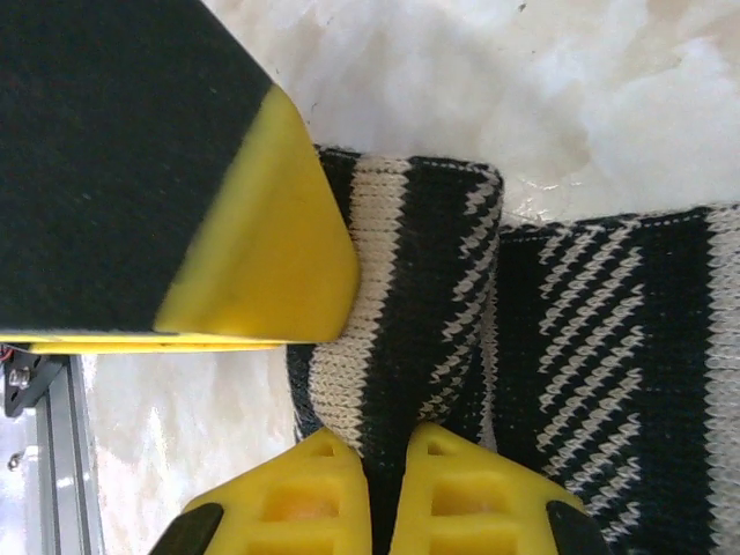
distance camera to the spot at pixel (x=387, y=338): 8.3 centimetres
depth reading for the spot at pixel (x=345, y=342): 8.4 centimetres
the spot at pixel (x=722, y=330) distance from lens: 8.1 centimetres
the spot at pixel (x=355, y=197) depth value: 8.4 centimetres
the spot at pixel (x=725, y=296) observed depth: 8.1 centimetres
